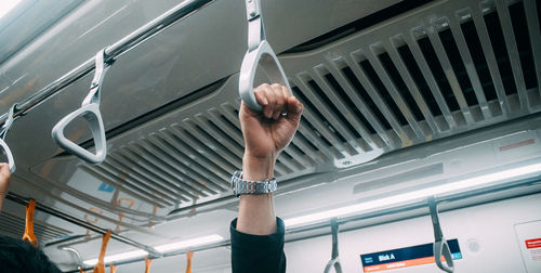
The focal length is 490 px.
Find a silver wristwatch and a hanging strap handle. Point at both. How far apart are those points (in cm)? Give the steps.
Silver wristwatch: pixel (251, 185), depth ≈ 80.8 cm
Hanging strap handle: pixel (90, 118), depth ≈ 83.7 cm
Difference in the image plane ≈ 29.7 cm
Depth difference = 83.7 - 80.8 = 2.9 cm
Straight-line distance = sqrt(difference in the image plane^2 + depth difference^2) = sqrt(29.7^2 + 2.9^2) = 29.8 cm
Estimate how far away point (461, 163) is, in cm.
124.8
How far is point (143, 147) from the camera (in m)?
1.214
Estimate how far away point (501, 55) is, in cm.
89.7
